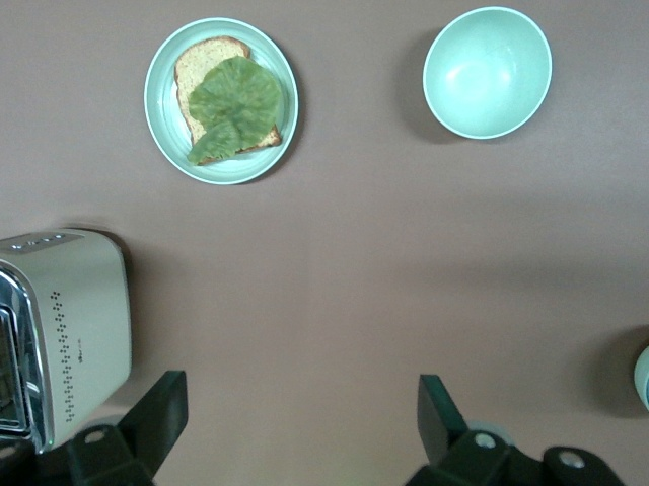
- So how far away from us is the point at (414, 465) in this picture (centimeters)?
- 60.3 centimeters
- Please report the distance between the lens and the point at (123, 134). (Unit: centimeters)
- 53.5 centimeters
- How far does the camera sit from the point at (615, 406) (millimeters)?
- 548 millimeters
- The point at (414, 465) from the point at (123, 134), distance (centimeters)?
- 64.7 centimeters
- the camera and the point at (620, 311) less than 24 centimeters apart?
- No
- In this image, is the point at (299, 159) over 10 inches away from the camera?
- Yes
